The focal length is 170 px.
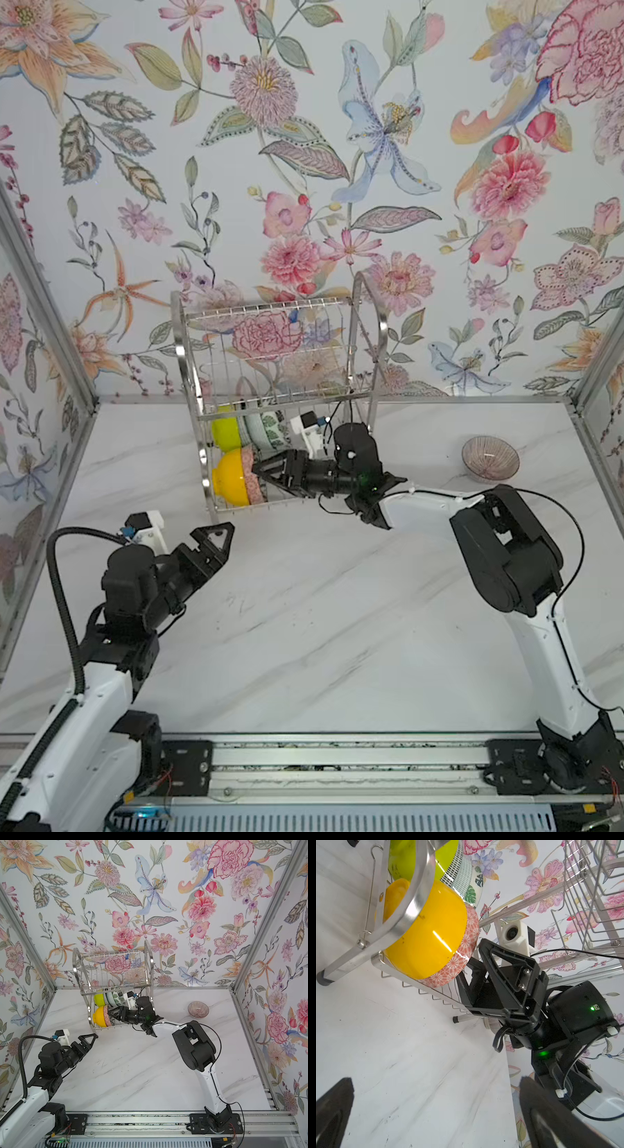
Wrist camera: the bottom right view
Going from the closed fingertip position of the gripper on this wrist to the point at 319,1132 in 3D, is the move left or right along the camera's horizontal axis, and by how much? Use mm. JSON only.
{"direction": "left", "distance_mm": 40}

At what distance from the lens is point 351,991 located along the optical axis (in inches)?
7.63

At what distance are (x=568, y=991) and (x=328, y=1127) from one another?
305 millimetres

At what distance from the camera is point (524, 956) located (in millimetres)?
225

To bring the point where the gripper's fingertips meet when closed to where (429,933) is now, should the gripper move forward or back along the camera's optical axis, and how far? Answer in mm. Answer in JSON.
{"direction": "forward", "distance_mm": 66}

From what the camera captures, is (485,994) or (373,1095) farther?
(485,994)

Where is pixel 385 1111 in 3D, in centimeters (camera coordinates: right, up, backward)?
(-10.9, -14.1, -20.7)

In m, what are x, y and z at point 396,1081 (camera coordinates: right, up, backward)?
(-0.105, -0.117, -0.233)

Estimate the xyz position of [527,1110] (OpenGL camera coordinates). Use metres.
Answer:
(0.028, -0.055, -0.097)

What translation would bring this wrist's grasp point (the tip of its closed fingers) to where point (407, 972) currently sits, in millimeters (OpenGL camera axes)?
(-52, 71, -92)

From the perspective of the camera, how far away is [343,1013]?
0.18 meters

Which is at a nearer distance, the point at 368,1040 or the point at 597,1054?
the point at 368,1040

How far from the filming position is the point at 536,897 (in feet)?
1.41

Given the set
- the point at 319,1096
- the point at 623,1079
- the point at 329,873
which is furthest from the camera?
the point at 623,1079

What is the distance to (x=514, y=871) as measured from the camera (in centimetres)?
50.9

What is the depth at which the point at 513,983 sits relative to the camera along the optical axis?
0.715ft

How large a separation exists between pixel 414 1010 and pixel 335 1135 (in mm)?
236

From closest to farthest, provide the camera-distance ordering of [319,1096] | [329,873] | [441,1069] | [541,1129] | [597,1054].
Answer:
[541,1129] < [319,1096] < [329,873] < [441,1069] < [597,1054]

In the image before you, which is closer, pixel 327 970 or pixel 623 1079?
pixel 327 970

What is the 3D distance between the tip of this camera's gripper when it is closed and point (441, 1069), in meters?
0.27

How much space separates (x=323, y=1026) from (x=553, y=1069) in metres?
0.29

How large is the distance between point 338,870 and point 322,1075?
9.88 inches

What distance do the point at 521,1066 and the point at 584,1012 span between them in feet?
2.19

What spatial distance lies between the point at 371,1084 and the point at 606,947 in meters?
0.43

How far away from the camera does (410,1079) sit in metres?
0.26

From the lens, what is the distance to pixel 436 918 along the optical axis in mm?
160

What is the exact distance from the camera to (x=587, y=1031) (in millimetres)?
271
